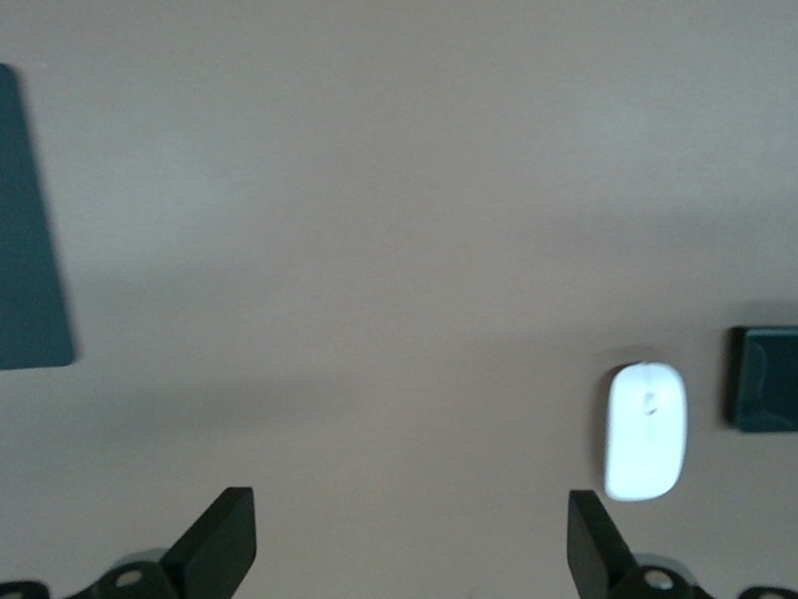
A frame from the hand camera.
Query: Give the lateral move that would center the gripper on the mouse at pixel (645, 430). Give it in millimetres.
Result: 163 millimetres to the right
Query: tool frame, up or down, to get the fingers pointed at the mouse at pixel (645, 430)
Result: down
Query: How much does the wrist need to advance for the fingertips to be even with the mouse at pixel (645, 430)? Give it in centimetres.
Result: 23.6 centimetres
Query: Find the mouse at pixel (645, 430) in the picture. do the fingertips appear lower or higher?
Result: lower
